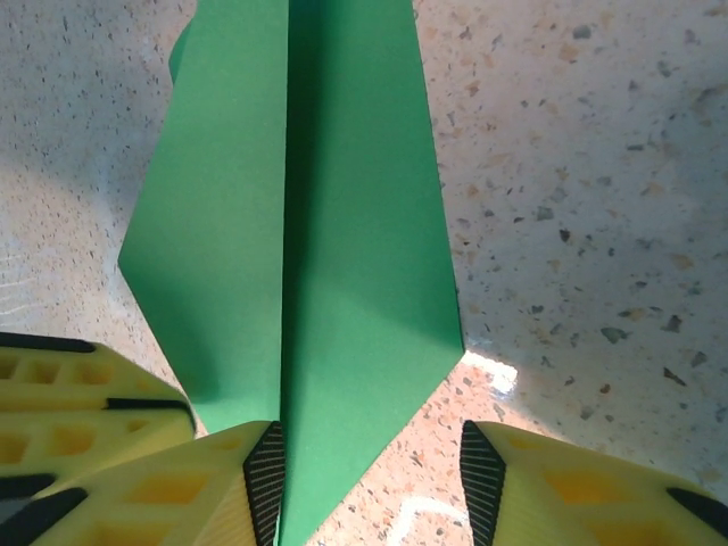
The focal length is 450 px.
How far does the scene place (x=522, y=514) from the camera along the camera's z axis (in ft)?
0.199

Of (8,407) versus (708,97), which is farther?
(8,407)

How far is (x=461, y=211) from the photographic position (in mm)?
98

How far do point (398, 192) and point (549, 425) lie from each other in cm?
6.3

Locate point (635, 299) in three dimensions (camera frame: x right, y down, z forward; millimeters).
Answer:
(50, 4, 81)

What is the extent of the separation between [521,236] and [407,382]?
0.051 metres

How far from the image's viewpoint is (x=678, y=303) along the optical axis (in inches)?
3.04

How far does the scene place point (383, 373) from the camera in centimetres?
12.4

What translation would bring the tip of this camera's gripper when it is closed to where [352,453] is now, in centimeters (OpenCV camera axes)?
(-0.6, 2.1, 4.7)

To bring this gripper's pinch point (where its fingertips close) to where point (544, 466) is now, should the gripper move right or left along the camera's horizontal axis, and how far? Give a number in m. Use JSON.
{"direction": "right", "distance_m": 0.026}

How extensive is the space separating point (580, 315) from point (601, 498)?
37 millimetres

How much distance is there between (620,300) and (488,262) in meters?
0.026

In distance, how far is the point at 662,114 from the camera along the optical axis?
72mm

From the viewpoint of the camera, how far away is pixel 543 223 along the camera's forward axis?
0.289ft

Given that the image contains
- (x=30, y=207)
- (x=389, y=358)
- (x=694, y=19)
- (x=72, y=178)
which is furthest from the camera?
(x=30, y=207)

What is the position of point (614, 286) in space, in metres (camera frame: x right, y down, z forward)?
(0.047, 0.002, 0.083)

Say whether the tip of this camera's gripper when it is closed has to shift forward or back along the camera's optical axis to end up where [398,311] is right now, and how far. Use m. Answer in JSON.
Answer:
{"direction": "forward", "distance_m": 0.023}

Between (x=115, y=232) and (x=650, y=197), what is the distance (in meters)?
0.211

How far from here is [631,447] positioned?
88 millimetres

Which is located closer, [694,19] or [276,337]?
[694,19]

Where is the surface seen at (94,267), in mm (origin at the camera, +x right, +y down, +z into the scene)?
(-141, -5, 231)

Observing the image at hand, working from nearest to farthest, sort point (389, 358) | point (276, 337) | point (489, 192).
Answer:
point (489, 192)
point (389, 358)
point (276, 337)

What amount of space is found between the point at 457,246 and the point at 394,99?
0.119ft

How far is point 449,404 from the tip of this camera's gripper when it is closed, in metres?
0.028

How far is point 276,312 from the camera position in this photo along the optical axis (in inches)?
5.74

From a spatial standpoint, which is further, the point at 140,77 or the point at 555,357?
the point at 140,77

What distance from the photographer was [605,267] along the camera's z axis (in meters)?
0.083
